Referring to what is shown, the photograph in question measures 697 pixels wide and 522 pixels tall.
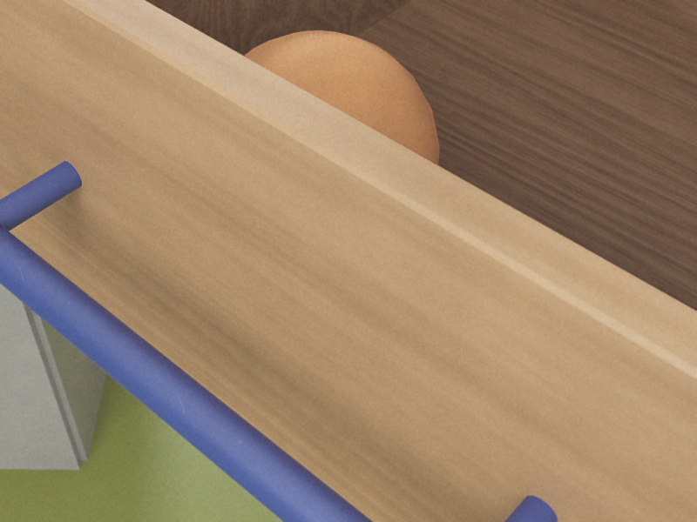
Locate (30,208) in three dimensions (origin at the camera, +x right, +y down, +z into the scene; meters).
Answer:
(-0.081, -0.013, 0.258)

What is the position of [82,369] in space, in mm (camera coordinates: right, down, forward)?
(-156, 64, 592)

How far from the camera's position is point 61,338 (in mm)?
548

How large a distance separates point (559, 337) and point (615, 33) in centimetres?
28.5

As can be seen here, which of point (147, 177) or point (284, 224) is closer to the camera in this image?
point (284, 224)

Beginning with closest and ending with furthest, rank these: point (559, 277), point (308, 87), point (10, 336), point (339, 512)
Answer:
point (559, 277)
point (339, 512)
point (308, 87)
point (10, 336)

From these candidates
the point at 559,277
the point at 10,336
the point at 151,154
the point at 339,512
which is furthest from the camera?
the point at 10,336

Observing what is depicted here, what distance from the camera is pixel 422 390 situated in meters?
0.206

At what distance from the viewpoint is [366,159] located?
0.182m

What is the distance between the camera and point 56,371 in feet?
1.780

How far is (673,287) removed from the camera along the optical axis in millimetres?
321

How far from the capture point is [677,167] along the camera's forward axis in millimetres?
361

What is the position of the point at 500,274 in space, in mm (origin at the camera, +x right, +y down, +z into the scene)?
(25, 2, 168)

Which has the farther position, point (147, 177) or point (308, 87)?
point (308, 87)

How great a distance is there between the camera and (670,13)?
1.389 ft

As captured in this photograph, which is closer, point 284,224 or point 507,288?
point 507,288

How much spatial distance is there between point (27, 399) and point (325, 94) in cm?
34.7

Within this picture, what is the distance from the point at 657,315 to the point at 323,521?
0.076m

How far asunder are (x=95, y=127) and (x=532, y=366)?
12.5 centimetres

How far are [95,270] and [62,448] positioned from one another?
322mm

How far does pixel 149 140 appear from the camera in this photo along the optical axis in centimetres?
22.7

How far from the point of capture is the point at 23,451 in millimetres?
588

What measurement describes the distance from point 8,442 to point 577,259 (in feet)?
1.604
